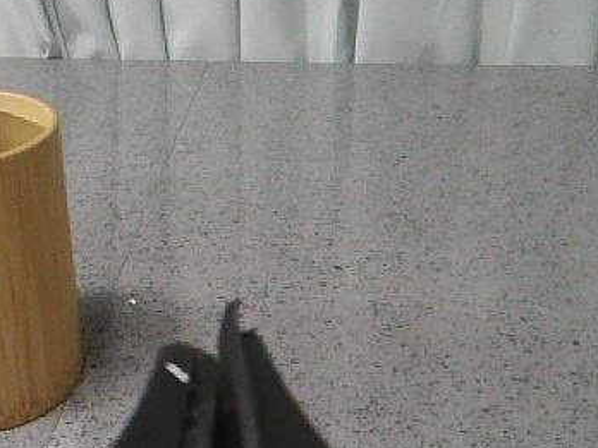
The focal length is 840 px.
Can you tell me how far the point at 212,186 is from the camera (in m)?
0.58

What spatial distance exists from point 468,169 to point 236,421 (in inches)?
21.01

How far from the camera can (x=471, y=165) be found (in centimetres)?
61.3

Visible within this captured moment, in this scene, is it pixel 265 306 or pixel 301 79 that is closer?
pixel 265 306

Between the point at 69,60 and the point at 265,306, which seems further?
the point at 69,60

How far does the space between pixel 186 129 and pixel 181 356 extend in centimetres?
56.2

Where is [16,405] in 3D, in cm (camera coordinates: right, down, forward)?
(-12.2, 7.9, 36.2)

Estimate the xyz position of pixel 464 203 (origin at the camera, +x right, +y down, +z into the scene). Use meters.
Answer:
(0.106, -0.014, 0.564)

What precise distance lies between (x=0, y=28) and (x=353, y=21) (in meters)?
0.34

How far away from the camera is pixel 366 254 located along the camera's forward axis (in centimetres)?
50.3

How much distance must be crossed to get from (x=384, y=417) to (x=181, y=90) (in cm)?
42.9

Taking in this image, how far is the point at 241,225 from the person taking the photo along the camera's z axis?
0.53 metres

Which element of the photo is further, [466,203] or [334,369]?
[466,203]

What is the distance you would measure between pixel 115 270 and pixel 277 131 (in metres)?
0.22

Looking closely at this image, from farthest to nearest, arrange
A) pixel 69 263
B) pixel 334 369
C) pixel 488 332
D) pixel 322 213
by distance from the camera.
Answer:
pixel 322 213
pixel 488 332
pixel 334 369
pixel 69 263

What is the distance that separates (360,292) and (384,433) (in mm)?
106

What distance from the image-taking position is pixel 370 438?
14.67 inches

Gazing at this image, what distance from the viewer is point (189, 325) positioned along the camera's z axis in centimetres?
43.7

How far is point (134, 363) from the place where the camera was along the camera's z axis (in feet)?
1.34

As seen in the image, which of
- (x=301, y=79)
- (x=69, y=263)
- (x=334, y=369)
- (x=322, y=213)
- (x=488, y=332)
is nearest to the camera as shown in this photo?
(x=69, y=263)

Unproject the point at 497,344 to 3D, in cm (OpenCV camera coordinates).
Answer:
(9.5, 5.8, 43.4)

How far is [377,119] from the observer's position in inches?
27.05

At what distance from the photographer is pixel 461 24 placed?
794 mm
